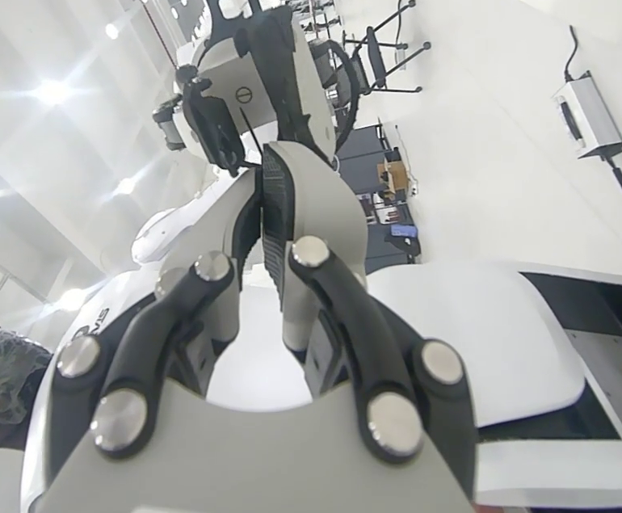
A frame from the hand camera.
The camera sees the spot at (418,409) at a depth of 3.0 in.
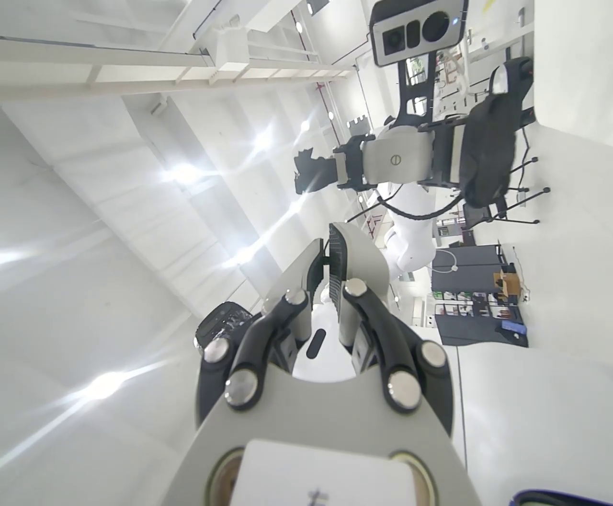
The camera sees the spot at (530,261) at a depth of 110.8 in.
